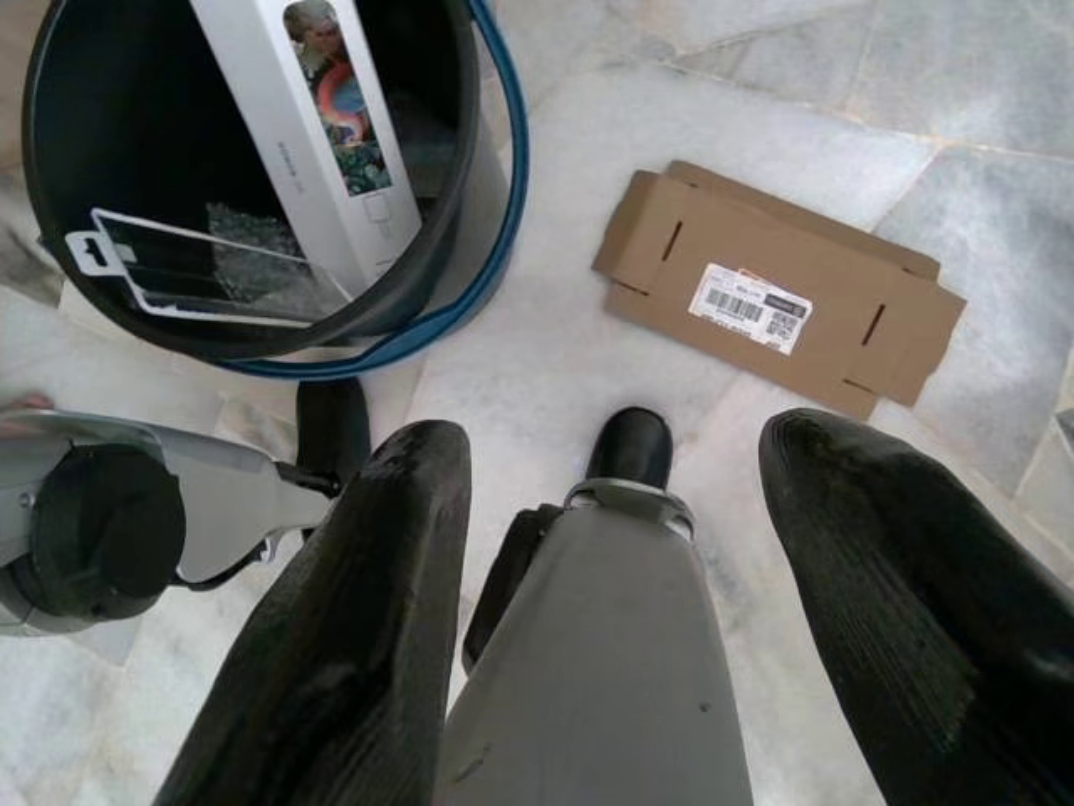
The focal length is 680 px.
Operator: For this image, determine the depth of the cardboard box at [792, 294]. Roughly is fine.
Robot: approx. 57 cm
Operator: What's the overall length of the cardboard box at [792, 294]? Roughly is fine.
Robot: approx. 30 cm
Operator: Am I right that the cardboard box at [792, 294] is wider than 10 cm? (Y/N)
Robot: Y
